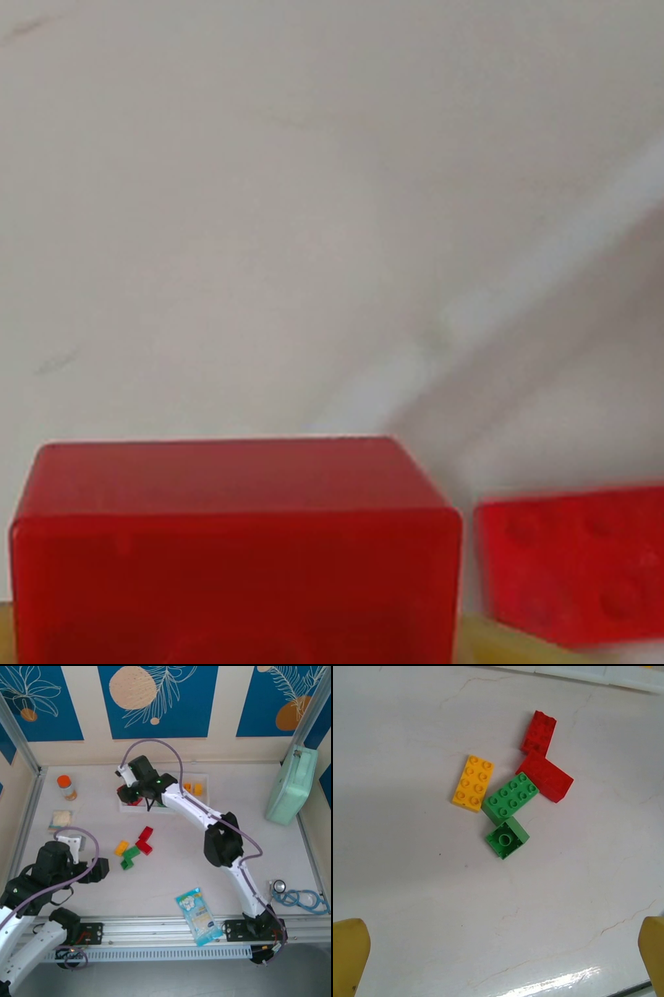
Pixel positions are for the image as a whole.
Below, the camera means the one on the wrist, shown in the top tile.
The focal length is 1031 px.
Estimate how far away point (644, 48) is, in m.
0.279
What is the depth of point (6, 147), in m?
0.299
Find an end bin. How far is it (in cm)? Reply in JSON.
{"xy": [615, 231], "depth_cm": 18.4}
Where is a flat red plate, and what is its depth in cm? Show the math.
Position in the image: (647, 563)
Edges: (641, 487), (653, 641)
Size in the image = √((653 - 641)² + (641 - 487)²) = 154 px
Actual size ≈ 3.1 cm
Depth = focal length · actual size / size in the image = 1031 · 3.1 / 154 = 20.8 cm
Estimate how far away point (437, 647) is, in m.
0.069
